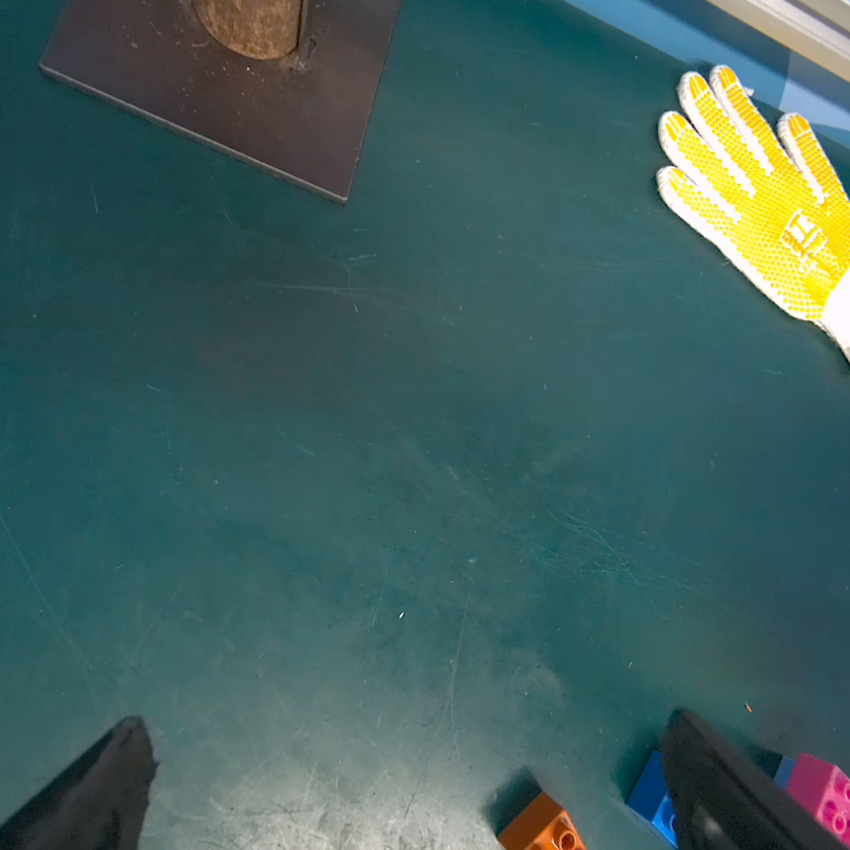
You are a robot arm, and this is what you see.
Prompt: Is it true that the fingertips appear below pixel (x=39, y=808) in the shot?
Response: no

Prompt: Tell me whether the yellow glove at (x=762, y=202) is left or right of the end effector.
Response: right

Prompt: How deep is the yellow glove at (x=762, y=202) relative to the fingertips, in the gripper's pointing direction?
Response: approx. 31.4 cm

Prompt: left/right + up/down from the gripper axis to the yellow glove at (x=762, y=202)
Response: 24.4 cm to the right, 5.4 cm up

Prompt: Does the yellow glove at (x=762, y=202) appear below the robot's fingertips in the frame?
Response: no

